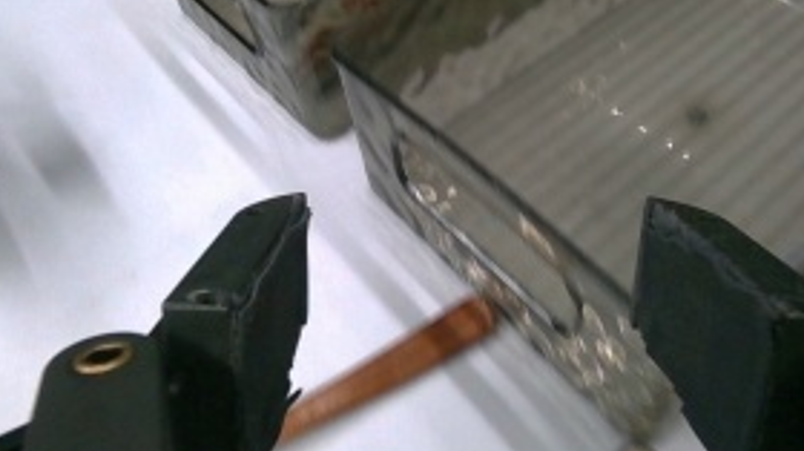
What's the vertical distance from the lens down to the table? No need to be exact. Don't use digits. Twenty-one centimetres.
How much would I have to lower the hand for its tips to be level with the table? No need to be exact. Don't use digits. Twelve centimetres.
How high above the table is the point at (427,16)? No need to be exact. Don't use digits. Six centimetres.
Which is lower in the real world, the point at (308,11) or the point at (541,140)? The point at (541,140).
